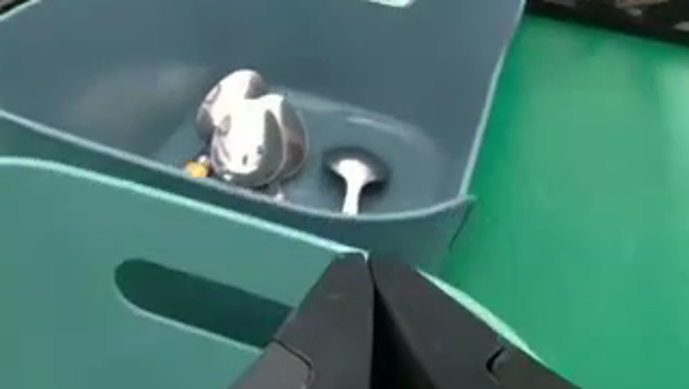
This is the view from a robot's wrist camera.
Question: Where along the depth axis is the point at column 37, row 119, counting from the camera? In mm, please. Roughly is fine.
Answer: 279 mm.

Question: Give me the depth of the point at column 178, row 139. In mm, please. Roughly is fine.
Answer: 394 mm.

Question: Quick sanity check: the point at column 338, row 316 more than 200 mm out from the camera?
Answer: No.

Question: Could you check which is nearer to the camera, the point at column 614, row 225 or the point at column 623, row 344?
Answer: The point at column 623, row 344.

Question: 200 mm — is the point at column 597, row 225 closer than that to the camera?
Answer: No.

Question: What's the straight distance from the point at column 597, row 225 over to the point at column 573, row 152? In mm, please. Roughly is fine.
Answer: 83 mm.

